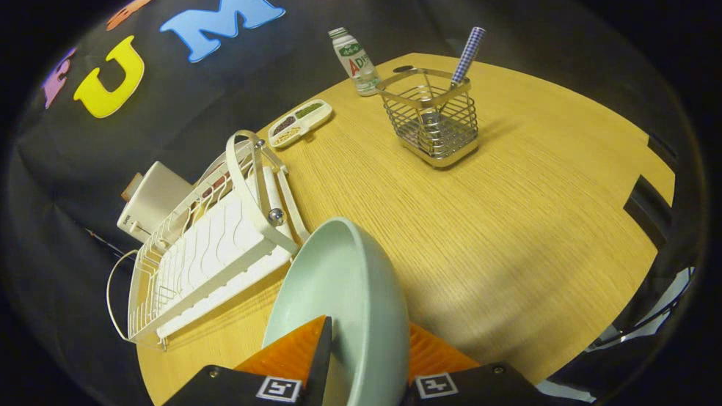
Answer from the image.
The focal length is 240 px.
1. Which one is farther, camera-wise: the spot at (428,119) or the spot at (481,308)?
spot at (428,119)
2. distance from the spot at (481,308) to the spot at (428,119)? Give it in cm. Roughly is fine. Just the number.
19
3. How far is the spot at (307,141) from where the picture was taken? Give it in cm. Roughly is fine. Just the number.
43
4. What distance is the spot at (506,91) from the camera at? Give it in cm. Roughly is fine. Just the number.
31
5. Distance of the spot at (237,256) from camera < 34 cm?
Yep
6. how far away is the spot at (506,91) from the spot at (307,141)
Give it in cm. Roughly is fine. Just the number.
37
